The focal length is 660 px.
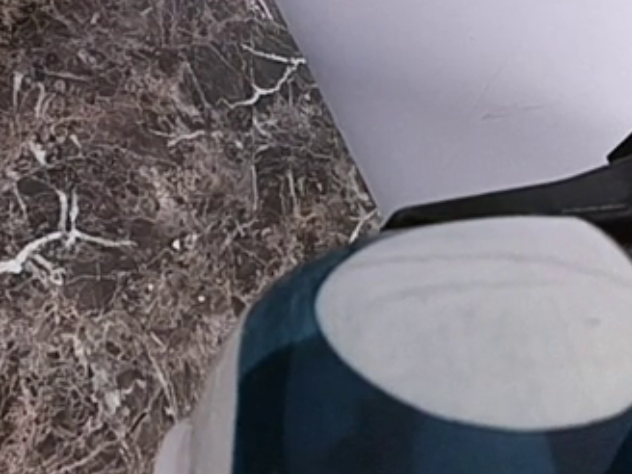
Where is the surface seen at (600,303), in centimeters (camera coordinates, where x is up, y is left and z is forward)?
(-0.7, -3.2, 7.0)

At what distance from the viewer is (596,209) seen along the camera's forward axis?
11.3 centimetres

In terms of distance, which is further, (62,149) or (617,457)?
(62,149)

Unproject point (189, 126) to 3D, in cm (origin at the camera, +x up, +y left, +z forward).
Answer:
(7.9, 9.1, 46.8)

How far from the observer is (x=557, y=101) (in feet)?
2.174

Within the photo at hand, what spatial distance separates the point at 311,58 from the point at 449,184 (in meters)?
0.218

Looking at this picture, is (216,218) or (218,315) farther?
(216,218)

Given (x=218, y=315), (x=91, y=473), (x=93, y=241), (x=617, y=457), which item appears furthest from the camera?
(x=218, y=315)

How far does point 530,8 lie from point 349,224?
11.86 inches

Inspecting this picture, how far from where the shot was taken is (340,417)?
62 mm

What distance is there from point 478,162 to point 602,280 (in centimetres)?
66.6

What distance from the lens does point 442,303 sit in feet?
0.231

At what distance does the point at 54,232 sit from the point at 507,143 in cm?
51.3

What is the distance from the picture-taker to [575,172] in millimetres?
674

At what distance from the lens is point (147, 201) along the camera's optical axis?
403mm

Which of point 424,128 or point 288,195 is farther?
point 424,128

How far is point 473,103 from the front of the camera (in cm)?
70.0

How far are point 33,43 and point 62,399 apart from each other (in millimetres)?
207

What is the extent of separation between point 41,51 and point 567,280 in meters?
0.371

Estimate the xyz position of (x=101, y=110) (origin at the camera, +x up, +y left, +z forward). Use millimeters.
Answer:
(78, 135, 394)

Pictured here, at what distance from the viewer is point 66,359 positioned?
1.011ft

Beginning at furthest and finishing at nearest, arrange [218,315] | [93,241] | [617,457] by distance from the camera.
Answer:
[218,315], [93,241], [617,457]

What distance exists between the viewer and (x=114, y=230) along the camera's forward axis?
1.211 feet
